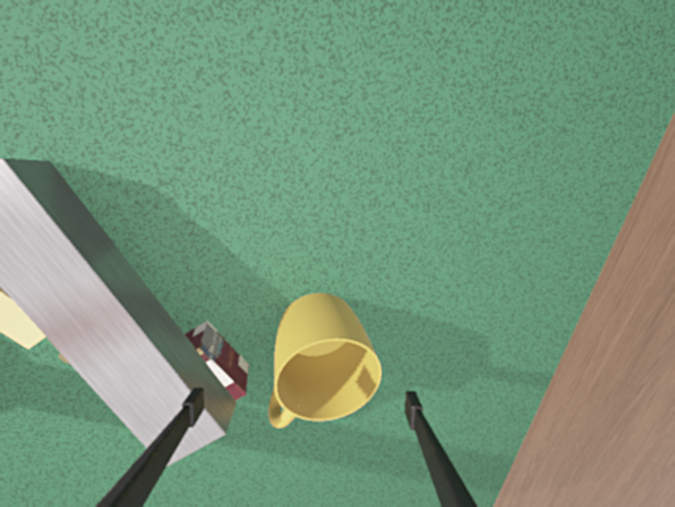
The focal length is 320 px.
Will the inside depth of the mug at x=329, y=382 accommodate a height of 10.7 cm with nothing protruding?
Nope
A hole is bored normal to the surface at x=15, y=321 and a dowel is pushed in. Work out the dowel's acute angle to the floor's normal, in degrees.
0
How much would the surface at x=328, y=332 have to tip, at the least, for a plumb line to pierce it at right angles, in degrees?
90
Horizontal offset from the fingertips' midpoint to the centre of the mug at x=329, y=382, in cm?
3.3
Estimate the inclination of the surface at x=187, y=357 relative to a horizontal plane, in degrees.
90
